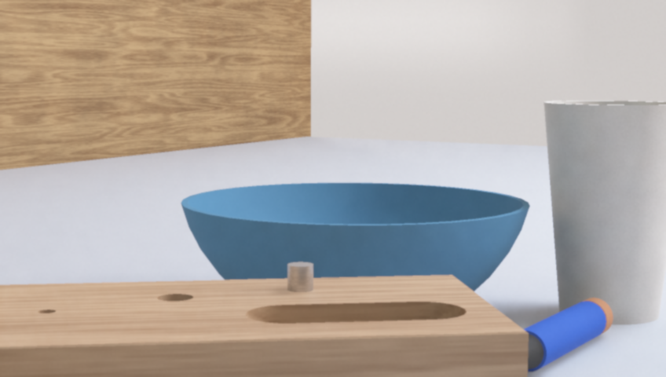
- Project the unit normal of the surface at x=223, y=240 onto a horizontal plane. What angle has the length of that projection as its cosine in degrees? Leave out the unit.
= 22
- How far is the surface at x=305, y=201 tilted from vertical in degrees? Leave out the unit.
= 18
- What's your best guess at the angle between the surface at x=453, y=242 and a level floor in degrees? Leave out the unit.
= 73
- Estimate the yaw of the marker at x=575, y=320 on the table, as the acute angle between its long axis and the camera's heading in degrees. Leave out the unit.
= 34
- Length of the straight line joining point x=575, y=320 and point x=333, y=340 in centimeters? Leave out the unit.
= 17.4
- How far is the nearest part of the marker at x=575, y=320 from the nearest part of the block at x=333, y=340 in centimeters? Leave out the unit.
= 1.9
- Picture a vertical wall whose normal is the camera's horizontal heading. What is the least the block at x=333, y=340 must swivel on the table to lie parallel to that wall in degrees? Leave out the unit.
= 8
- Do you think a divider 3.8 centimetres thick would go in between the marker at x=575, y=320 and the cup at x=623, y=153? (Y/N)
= N
